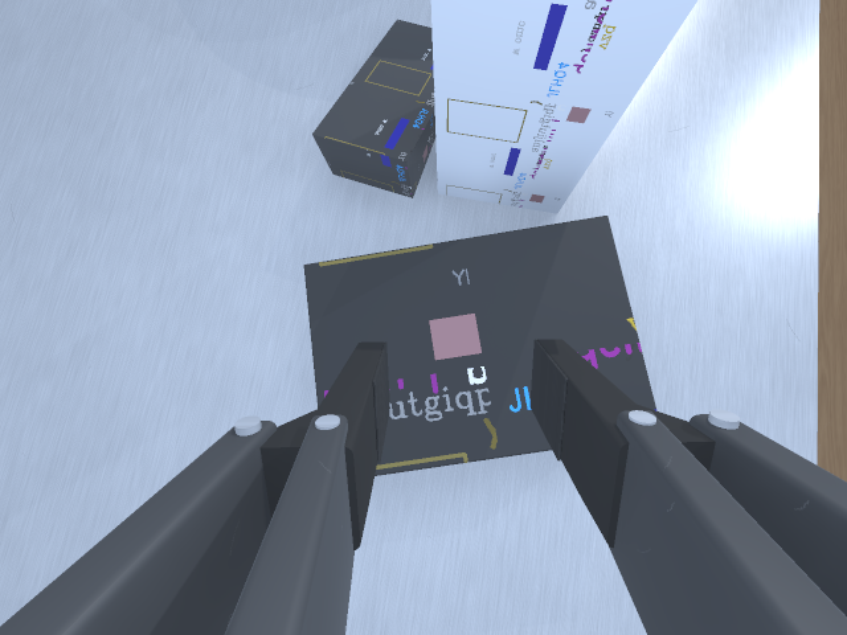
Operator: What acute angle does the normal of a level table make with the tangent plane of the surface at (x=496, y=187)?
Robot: about 0 deg
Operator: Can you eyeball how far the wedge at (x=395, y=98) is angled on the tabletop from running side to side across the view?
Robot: about 71 deg
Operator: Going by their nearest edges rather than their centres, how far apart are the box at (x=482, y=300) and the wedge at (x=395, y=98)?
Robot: about 49 mm
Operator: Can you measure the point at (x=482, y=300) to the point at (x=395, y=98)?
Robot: about 136 mm
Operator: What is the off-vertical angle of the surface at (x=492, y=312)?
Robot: about 90 deg
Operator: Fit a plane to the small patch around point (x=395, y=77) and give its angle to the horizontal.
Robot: about 18 deg
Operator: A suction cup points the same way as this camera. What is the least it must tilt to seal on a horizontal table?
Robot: about 10 deg
